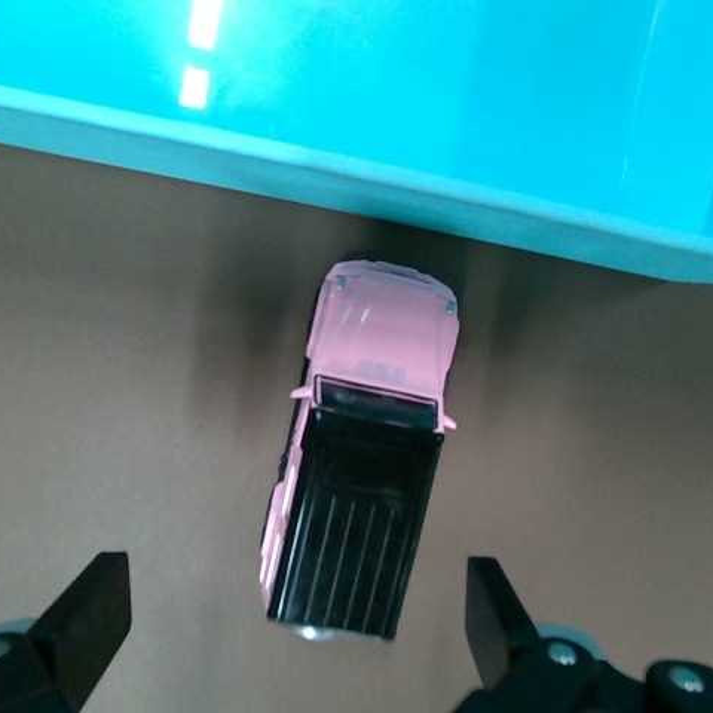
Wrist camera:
Which border of the image, left or right, is nearer to the turquoise bin @ <626, 134>?
=> Right.
Someone directly behind the camera, looking where it looks, wants to face the turquoise bin @ <626, 134>. Should they turn right or left?
=> Right.
